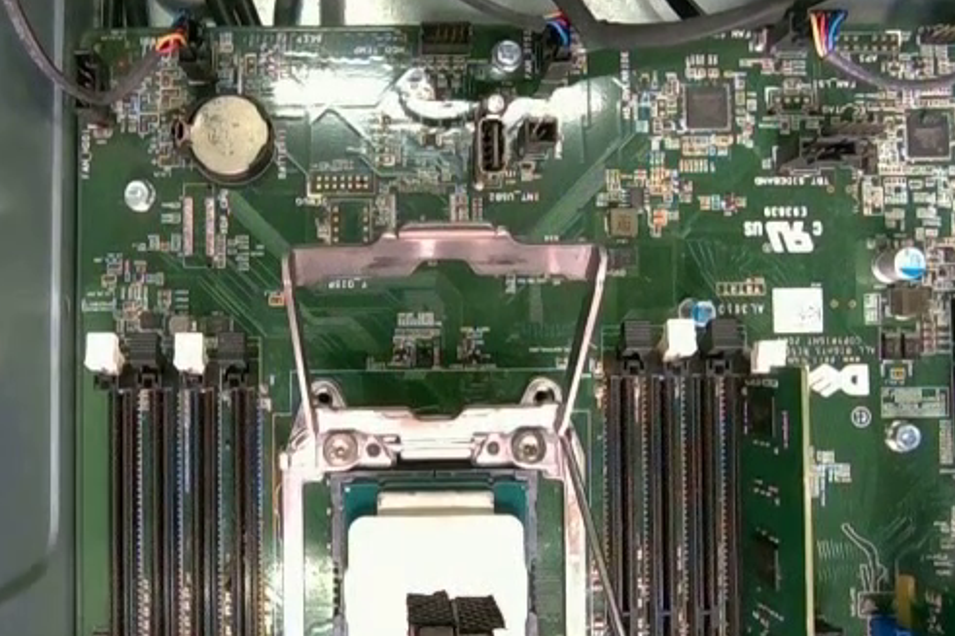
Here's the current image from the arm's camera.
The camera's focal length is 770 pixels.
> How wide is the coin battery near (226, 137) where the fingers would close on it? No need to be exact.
21 mm
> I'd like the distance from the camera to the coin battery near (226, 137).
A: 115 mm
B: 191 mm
B
